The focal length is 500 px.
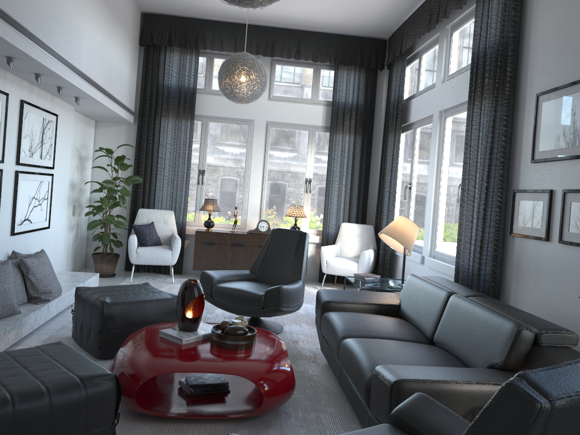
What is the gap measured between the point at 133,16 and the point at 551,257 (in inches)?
205

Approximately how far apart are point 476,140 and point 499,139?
27cm

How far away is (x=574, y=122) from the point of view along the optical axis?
117 inches

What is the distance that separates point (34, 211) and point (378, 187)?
422 cm

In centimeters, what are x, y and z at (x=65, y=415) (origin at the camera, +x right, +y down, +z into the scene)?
(-81, 79, 181)

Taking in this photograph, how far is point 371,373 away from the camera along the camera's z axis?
7.60ft

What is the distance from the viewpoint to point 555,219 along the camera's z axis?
3.10 m

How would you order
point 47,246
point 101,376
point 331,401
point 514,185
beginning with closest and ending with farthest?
point 101,376
point 331,401
point 514,185
point 47,246

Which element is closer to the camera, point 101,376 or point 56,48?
point 101,376

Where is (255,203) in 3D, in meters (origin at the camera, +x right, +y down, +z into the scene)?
(-0.46, 0.08, 6.66)

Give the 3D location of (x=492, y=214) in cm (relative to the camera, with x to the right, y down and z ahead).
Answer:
(150, 13, 372)

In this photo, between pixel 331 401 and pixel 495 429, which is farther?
pixel 331 401

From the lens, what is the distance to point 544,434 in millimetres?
920

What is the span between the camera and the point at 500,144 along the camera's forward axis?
370 cm

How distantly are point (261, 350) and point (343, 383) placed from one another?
53cm

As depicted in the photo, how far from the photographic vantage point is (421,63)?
577 centimetres

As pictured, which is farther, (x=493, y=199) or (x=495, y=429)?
(x=493, y=199)

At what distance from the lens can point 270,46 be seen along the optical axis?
21.3 feet

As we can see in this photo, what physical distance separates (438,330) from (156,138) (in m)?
4.58

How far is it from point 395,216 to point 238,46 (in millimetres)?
2941

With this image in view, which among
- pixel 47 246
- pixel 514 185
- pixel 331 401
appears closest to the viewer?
pixel 331 401

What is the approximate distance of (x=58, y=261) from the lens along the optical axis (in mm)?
5162

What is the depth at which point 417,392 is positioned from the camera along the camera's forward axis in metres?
1.96
